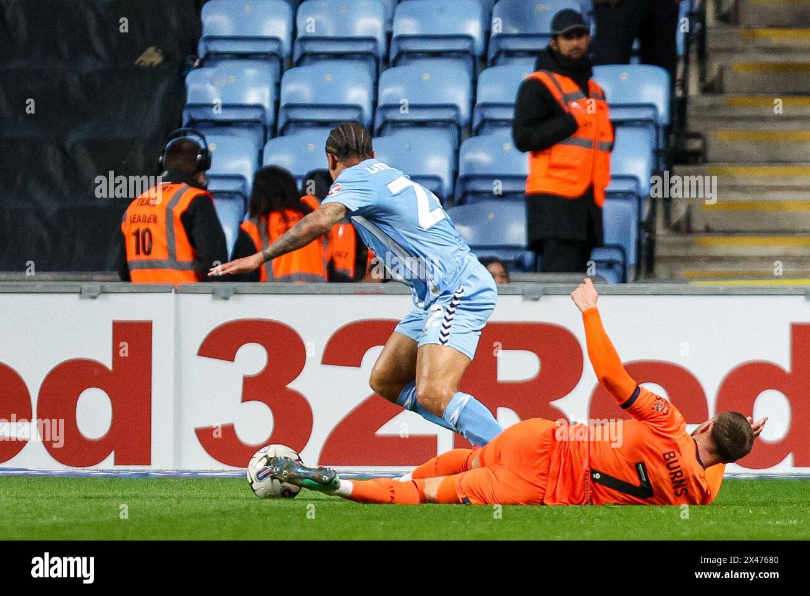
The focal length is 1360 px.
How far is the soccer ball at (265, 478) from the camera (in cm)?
600.8
